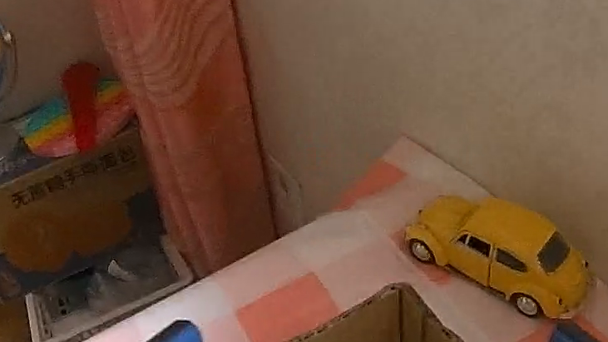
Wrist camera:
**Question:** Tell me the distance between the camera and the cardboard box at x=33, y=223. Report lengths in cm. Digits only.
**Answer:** 84.8

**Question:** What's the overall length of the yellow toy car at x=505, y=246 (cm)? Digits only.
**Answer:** 11.1

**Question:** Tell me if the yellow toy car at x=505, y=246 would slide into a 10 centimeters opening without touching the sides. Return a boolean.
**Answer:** true

